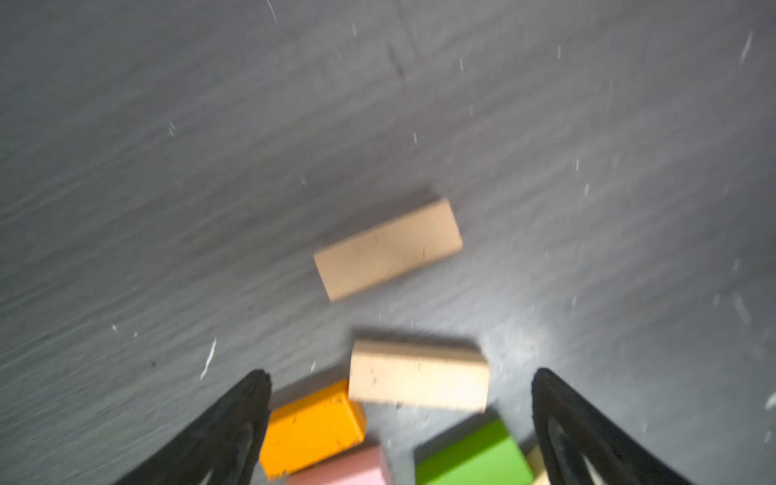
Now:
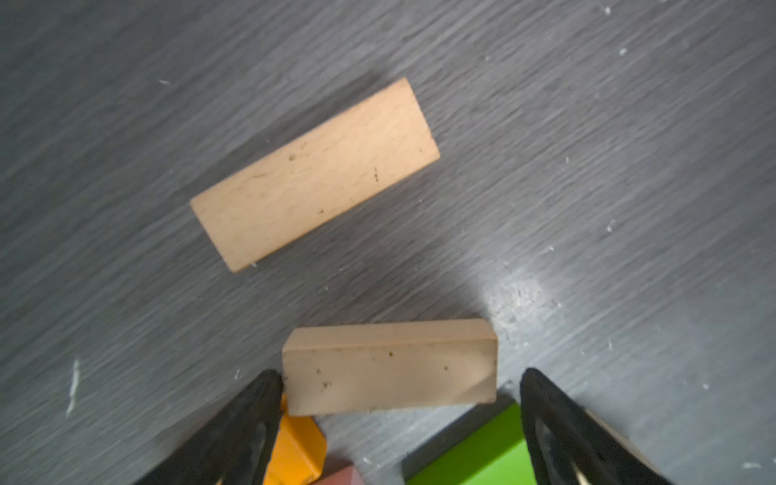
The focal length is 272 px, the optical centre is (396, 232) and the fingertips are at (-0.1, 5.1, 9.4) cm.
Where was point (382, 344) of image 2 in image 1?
[414, 358]
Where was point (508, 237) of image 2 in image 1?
[503, 298]
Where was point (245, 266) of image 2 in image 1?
[338, 298]
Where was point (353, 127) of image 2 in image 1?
[414, 223]
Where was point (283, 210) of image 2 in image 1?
[366, 267]
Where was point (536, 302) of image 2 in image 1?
[520, 346]
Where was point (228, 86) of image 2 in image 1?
[339, 186]
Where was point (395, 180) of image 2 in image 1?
[434, 255]
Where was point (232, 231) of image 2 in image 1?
[334, 276]
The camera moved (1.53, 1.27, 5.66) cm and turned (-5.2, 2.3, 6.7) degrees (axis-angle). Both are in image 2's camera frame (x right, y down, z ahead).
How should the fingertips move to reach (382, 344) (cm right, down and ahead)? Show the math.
Match in image 1: (414, 358)
Lens distortion: small
With the camera's turn undone = (414, 358) rotated by (5.2, -2.3, -6.7) degrees = (415, 327)
Parallax in x = 415 - 382 = 33 px
Pixels from centre = 415 - 396 = 19 px
Depth = (focal length * move right - pixels from centre * move ahead) / parallax = (272 * 1.53 - 19 * 5.66) / 33 = (416.16 - 107.54) / 33 = 308.62 / 33 = 9.4 cm
Right of the camera ≈ -0.5 cm
Down from the camera ≈ 3.6 cm
Offset = (right, down, depth) - fingertips = (-0.5, 3.6, 9.4) - (-0.1, 5.1, 9.4) = (-0.4, -1.5, 0.0) cm
Between the fingers? maybe
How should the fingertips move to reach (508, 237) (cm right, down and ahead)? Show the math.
Match in image 1: (503, 298)
Lens distortion: small, but non-square pixels can throw off triangulation
Depth by eye ≈ 10.5 cm
Right of the camera = (x - centre x) * depth / focal length = (508 - 396) * 10.5 / 272 = 4.3 cm
Down from the camera = (y - centre y) * depth / focal length = (237 - 232) * 10.5 / 272 = 0.2 cm
Offset = (right, down, depth) - fingertips = (4.3, 0.2, 10.5) - (-0.1, 5.1, 9.4) = (4.4, -4.9, 1.1) cm
Between the fingers? no
